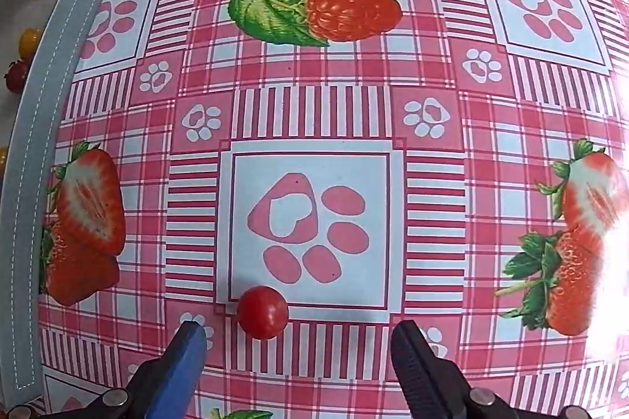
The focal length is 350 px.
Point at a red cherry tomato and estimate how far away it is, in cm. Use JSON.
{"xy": [263, 316], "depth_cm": 12.6}
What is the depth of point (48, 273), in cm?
16.4
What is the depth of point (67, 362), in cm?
16.1
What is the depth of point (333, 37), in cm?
14.2
